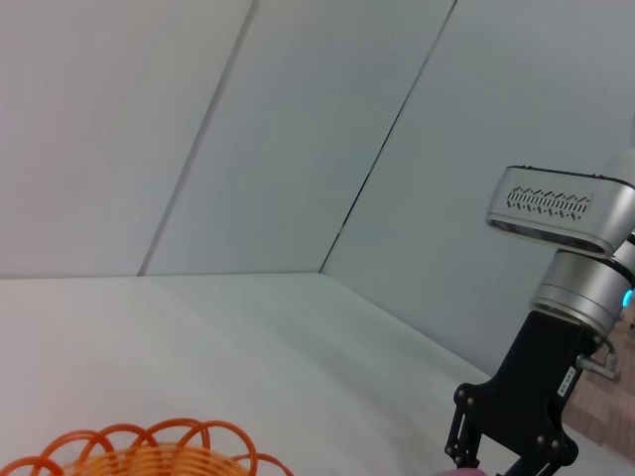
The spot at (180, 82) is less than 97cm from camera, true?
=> Yes
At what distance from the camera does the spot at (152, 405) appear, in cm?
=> 40.5cm from the camera.
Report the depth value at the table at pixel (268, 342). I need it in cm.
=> Estimated at 58.5cm.
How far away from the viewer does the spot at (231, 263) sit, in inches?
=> About 28.1in from the camera.
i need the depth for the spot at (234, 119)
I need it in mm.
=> The depth is 588mm.
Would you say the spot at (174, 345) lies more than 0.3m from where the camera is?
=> Yes
